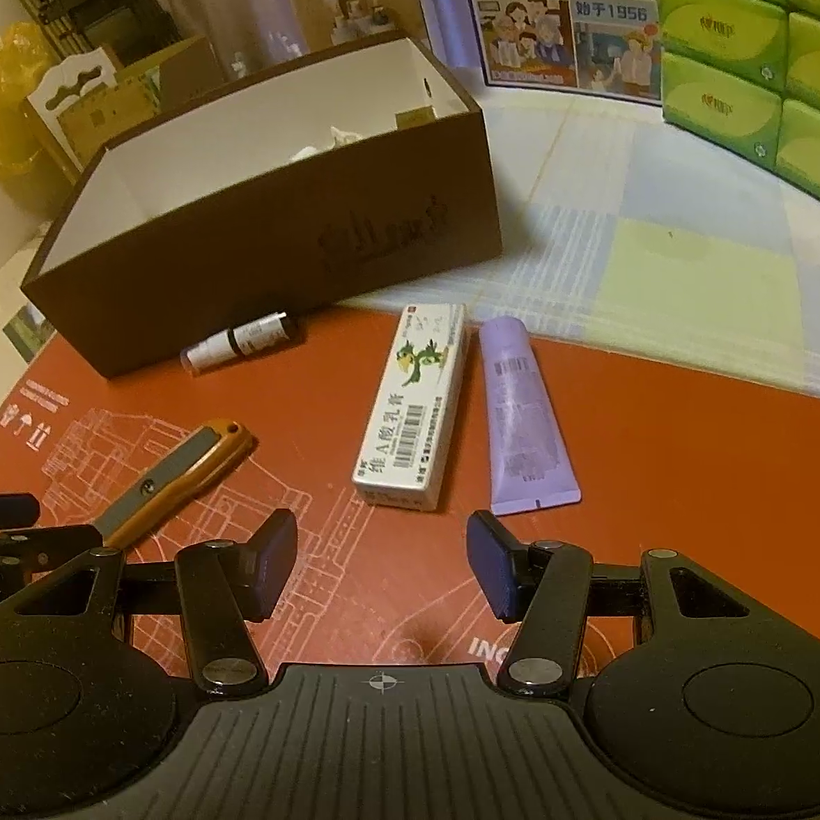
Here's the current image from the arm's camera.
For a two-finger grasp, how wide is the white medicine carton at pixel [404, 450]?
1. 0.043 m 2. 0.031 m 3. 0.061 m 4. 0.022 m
1
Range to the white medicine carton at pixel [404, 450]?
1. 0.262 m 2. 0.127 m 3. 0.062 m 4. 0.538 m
1
